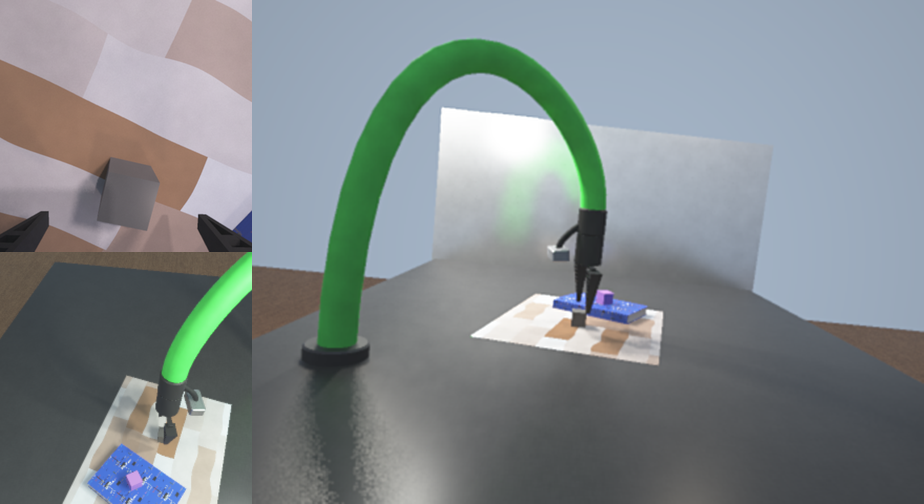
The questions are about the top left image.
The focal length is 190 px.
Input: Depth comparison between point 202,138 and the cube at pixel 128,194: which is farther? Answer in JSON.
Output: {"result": "point 202,138"}
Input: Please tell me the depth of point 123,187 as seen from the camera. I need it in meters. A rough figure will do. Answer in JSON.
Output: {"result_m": 0.11}
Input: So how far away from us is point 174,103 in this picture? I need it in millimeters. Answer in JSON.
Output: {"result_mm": 137}
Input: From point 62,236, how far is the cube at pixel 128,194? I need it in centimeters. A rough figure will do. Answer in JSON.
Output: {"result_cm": 8}
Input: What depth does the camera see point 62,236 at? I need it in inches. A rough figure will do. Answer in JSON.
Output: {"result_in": 6}
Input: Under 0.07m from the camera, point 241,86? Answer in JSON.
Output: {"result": false}
